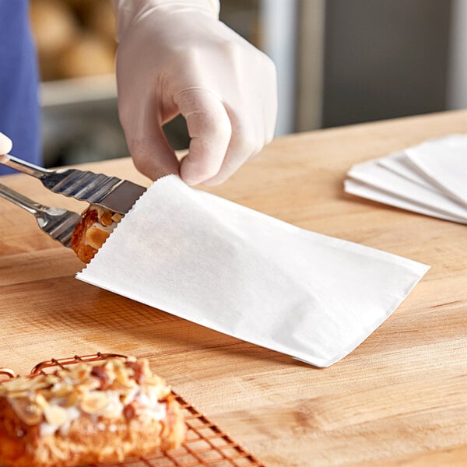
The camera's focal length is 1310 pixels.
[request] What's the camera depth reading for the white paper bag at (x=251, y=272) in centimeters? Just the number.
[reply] 75.3
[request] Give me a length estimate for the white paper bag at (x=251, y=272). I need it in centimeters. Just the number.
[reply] 17.0
